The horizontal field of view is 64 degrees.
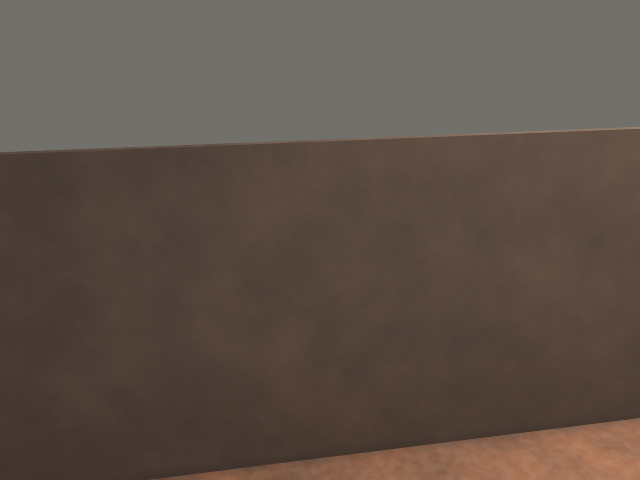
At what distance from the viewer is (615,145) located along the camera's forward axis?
1.833m

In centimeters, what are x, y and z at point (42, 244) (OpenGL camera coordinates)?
(-88.3, -1.4, -162.1)

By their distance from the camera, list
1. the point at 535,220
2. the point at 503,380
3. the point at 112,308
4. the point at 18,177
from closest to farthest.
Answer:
the point at 18,177
the point at 112,308
the point at 535,220
the point at 503,380

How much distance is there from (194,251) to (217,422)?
65.1cm

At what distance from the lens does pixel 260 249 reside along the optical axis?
1.731m

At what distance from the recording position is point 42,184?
1579mm

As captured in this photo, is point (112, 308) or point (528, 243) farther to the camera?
point (528, 243)

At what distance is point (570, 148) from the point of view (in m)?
1.810

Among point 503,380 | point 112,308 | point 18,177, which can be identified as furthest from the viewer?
point 503,380

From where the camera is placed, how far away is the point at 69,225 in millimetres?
1620

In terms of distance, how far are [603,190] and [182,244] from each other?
1.518m

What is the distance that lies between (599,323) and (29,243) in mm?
2081

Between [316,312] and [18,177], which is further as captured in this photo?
[316,312]

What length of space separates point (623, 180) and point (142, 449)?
2.009 metres

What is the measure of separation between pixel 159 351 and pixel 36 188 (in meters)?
0.660

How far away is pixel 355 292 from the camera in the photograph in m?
1.820

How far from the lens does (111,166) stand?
1.596 metres

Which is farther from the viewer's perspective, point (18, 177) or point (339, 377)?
point (339, 377)

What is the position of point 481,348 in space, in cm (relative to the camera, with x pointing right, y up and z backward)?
(61.9, -41.6, -195.2)

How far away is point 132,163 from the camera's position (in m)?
1.603

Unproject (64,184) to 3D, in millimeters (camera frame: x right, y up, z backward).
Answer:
(-796, 173, -1588)

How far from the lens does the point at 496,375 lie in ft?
6.533

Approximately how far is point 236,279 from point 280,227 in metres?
0.235
